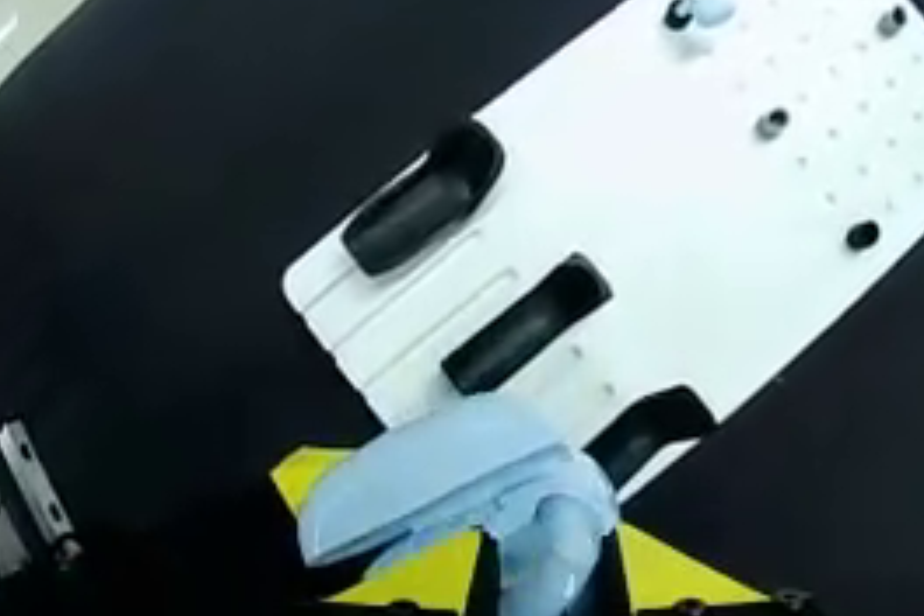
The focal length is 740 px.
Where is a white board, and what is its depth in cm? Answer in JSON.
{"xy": [712, 225], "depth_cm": 29.4}
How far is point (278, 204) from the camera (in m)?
0.294
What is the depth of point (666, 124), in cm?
29.6
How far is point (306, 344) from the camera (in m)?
0.291
